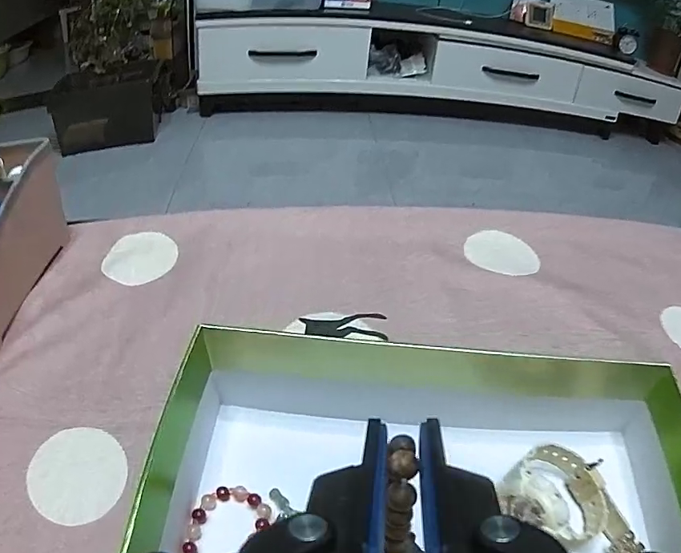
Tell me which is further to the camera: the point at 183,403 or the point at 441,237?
the point at 441,237

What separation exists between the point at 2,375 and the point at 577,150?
1955 mm

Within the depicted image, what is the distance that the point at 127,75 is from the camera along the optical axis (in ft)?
4.813

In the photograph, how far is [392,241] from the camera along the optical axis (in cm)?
43.8

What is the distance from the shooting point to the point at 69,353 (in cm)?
32.3

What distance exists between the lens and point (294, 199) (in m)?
1.334

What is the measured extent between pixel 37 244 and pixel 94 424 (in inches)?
7.34

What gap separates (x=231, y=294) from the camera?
1.245 ft

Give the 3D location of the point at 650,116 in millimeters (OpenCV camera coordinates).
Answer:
(1346, -741, 1791)

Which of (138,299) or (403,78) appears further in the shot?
(403,78)

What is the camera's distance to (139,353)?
329 mm

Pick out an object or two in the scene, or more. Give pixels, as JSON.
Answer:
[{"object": "brown wooden bead bracelet", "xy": [400, 505]}, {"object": "cream watch", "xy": [561, 489]}, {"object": "red bead bracelet", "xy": [232, 513]}]

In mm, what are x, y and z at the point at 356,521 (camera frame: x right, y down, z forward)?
(2, 44, 81)

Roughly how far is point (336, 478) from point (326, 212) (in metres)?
0.380

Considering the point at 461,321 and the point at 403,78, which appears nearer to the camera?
the point at 461,321

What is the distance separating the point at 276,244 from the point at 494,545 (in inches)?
14.76

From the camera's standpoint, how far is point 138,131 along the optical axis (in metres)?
1.534

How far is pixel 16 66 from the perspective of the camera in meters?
2.534
